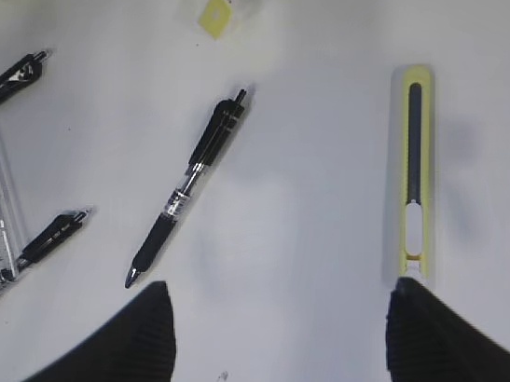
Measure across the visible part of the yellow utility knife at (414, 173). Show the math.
Real size ~ 1.5 cm
Endpoints: (402, 173), (430, 174)
Size in pixels = sqrt((430 - 402)**2 + (174 - 173)**2) = 28 px
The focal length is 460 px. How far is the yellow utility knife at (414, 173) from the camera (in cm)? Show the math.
Depth = focal length * real size / size in pixels = 460 * 1.5 / 28 = 24.6 cm
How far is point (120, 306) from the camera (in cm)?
30.8
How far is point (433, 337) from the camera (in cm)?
8.9
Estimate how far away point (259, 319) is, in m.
0.282
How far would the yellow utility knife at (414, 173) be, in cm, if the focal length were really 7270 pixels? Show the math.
Depth = focal length * real size / size in pixels = 7270 * 1.5 / 28 = 389.5 cm
